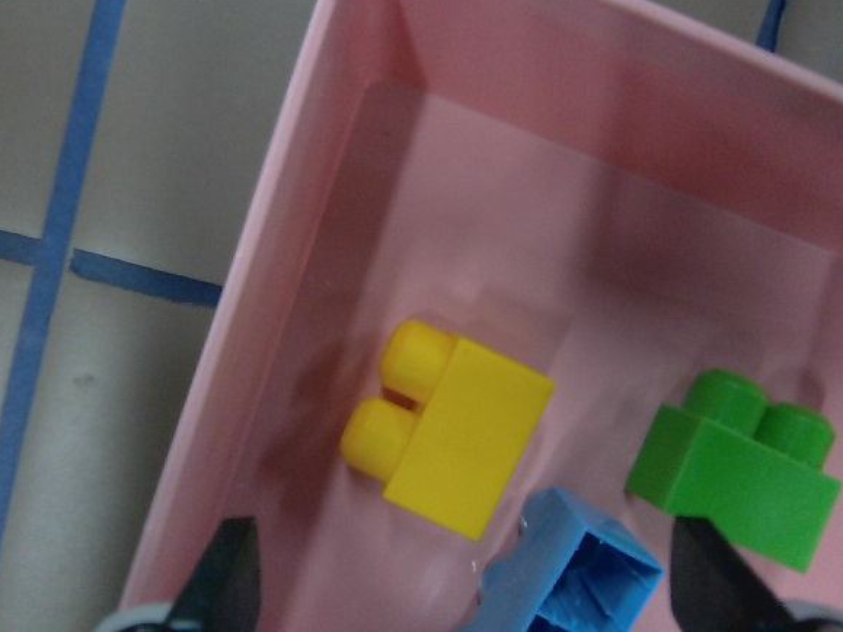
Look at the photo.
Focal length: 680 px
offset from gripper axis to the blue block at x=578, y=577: 4.6 cm to the right, 5.9 cm down.
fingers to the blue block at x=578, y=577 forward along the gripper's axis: 8.0 cm.
